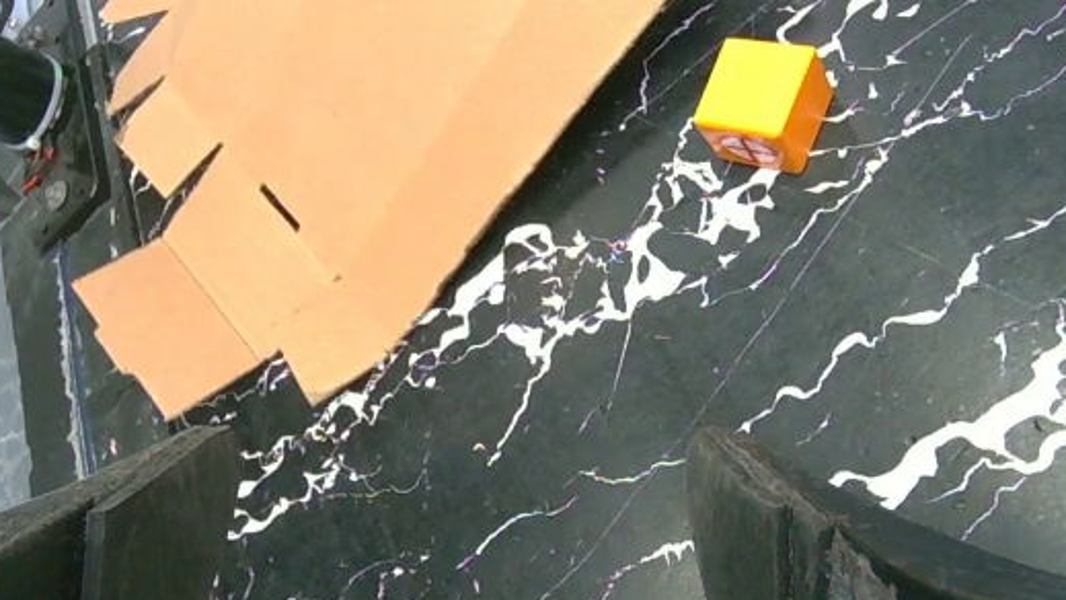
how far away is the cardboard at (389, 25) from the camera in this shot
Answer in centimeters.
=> 32.2 cm.
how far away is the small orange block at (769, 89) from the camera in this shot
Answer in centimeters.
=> 23.5 cm.
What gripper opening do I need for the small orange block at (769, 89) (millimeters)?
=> 36 mm.
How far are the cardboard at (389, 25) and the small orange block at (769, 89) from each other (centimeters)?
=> 16.0 cm.
